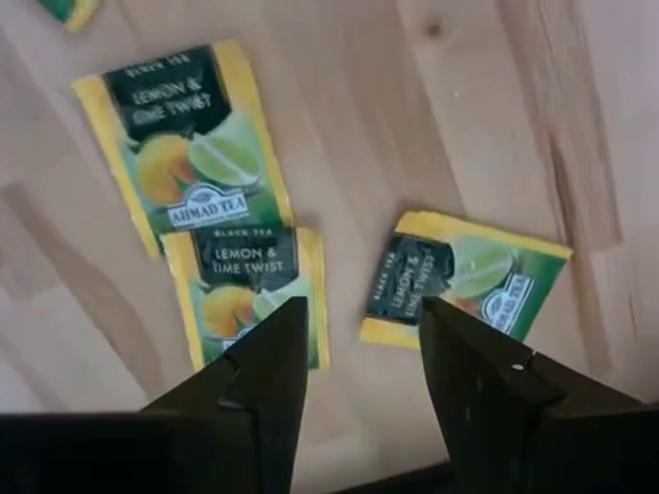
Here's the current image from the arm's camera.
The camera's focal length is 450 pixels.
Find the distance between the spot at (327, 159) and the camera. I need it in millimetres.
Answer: 175 millimeters
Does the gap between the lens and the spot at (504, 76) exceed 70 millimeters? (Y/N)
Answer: Y
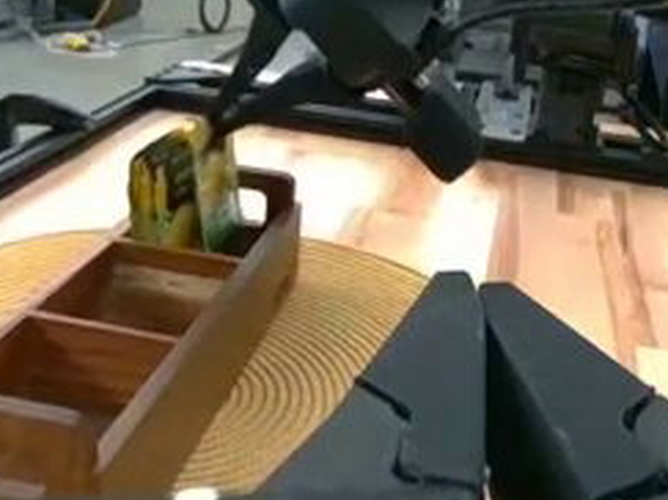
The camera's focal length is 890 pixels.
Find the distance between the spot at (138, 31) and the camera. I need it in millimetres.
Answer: 3838 millimeters
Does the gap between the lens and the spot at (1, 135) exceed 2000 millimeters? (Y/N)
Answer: N
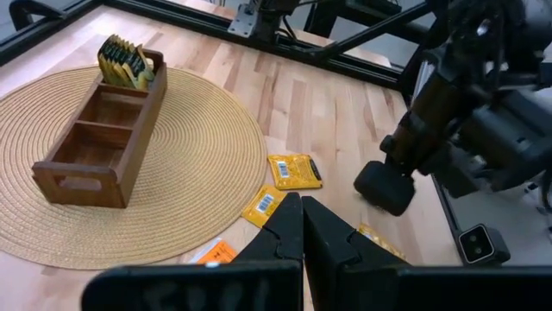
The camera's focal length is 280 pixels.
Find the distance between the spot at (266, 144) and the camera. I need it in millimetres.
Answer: 449 millimeters
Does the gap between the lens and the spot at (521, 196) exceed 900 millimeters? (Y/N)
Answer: Y
